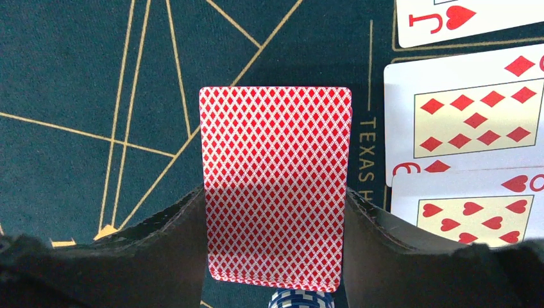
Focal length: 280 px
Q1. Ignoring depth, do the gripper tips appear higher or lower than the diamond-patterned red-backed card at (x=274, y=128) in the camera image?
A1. In the camera image, the gripper tips appear lower than the diamond-patterned red-backed card at (x=274, y=128).

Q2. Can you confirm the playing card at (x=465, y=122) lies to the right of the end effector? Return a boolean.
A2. True

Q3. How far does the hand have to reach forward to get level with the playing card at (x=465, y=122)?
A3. In the pointing direction, the distance still to close between the jaws and the playing card at (x=465, y=122) is 0.6in.

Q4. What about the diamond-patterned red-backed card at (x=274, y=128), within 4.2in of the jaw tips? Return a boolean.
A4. True

